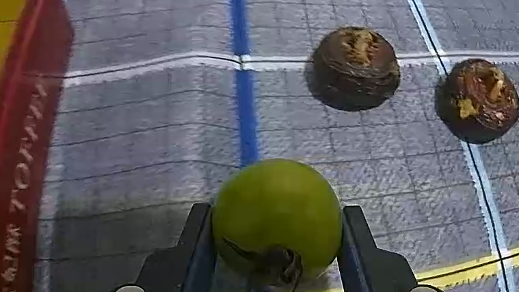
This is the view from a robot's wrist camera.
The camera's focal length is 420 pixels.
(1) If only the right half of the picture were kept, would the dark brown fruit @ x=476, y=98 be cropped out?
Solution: no
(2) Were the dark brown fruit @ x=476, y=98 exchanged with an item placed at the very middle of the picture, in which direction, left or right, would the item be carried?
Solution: right
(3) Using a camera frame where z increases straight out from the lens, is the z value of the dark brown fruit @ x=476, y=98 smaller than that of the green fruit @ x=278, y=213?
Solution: no
